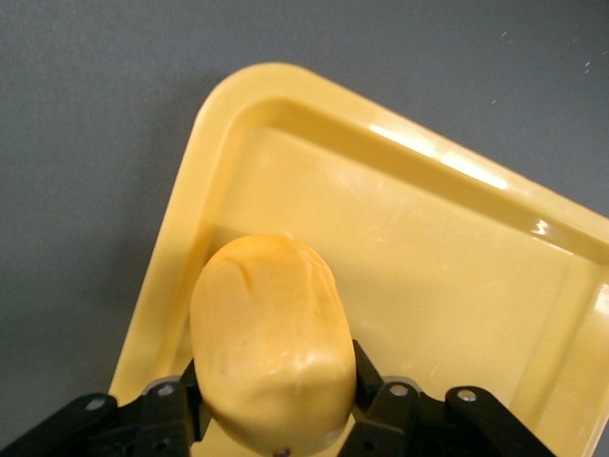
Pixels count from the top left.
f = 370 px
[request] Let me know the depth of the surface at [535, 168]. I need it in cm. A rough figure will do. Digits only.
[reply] 25
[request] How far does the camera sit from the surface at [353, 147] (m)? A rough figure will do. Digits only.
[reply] 0.19
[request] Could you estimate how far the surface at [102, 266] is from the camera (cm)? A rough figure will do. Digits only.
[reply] 18
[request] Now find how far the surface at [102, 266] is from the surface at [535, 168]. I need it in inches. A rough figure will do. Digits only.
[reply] 11
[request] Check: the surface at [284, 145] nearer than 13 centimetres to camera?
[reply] no
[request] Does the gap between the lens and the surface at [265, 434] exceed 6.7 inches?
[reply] no
